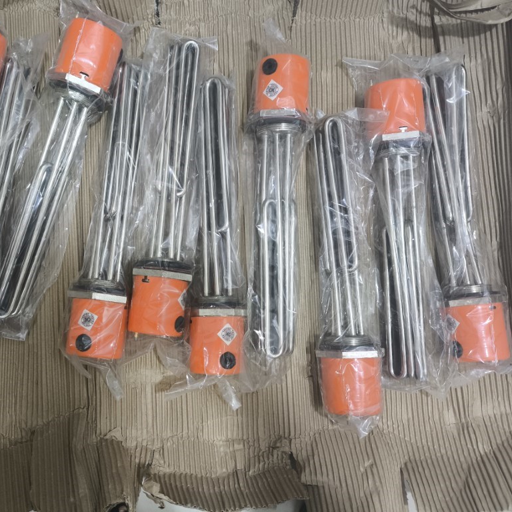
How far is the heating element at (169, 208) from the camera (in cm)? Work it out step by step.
Edges: (191, 40), (154, 336)
True size ≈ 40.9 cm
Size in the image = √((191 − 154)² + (336 − 40)²) = 298 px
Focal length ≈ 490 px
Depth = focal length × true size / size in the image = 490 × 40.9 / 298 = 67.3 cm
